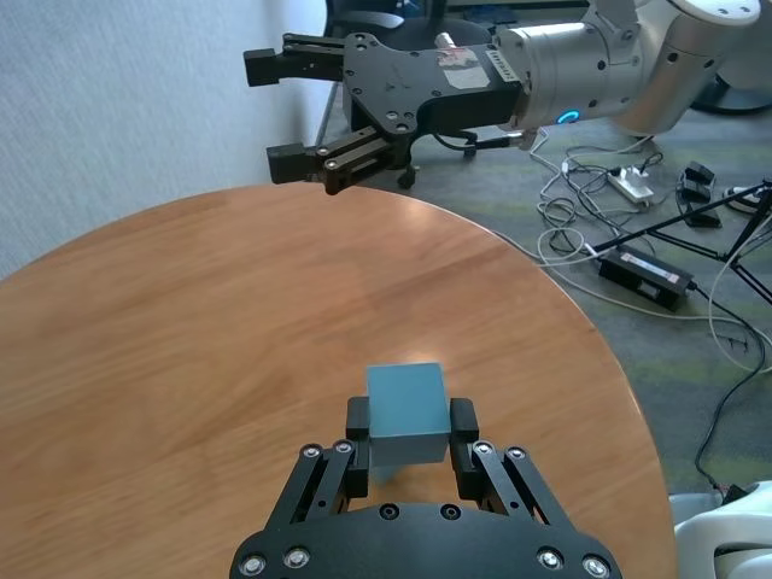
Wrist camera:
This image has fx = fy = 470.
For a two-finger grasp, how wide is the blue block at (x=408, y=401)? About 2.8 centimeters
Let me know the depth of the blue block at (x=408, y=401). About 17.7 centimeters
